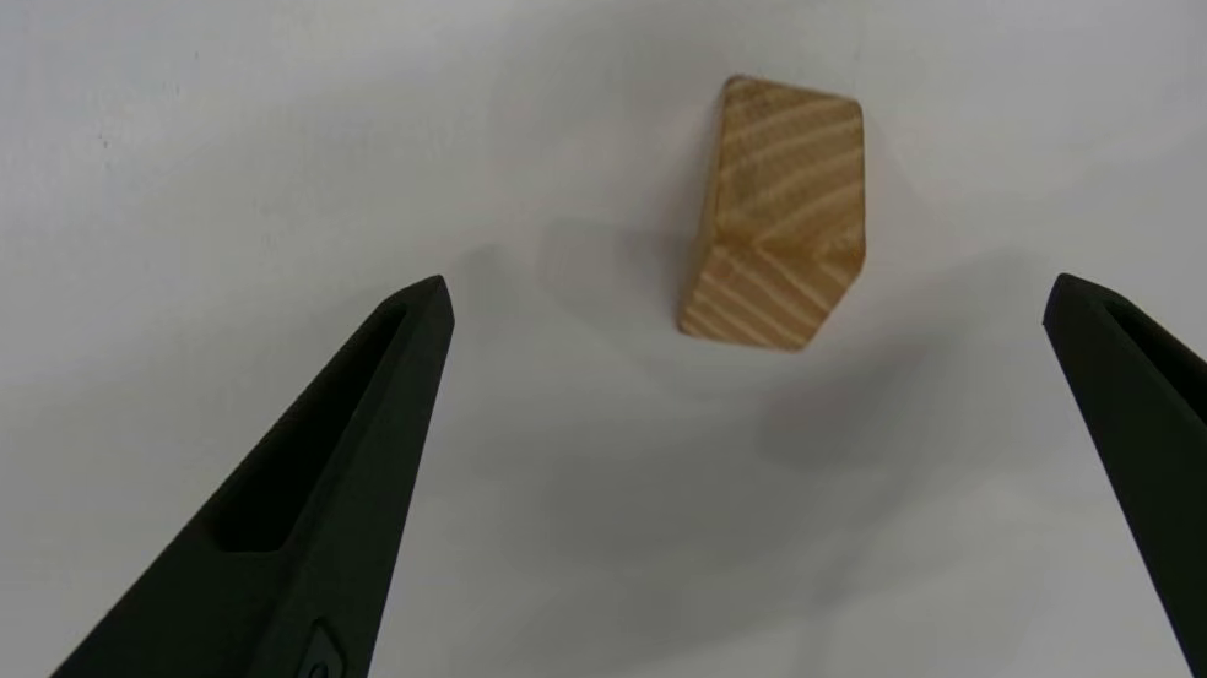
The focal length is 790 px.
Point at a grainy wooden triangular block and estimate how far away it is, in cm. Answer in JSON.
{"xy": [779, 212], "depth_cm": 12.7}
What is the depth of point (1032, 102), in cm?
14.5
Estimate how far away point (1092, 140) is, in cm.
14.8
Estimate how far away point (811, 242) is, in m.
0.126
